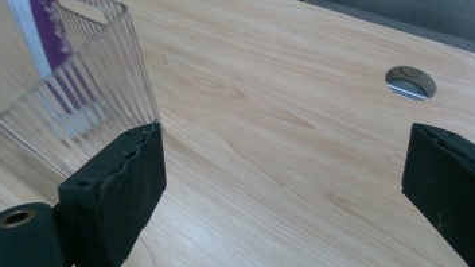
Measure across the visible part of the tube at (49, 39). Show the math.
Physical span ≈ 2.7 cm
Opposite edges: (29, 48), (65, 34)
Apparent span = √((65 − 29)² + (48 − 34)²) = 39 px
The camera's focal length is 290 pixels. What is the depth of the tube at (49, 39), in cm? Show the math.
Distance = focal length × physical span / apparent span = 290 × 2.7 / 39 = 20.1 cm
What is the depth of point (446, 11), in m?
1.453
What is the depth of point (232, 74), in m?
0.305
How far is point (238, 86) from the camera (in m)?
0.293
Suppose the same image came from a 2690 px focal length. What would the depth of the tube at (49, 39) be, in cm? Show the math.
Distance = focal length × physical span / apparent span = 2690 × 2.7 / 39 = 186.2 cm
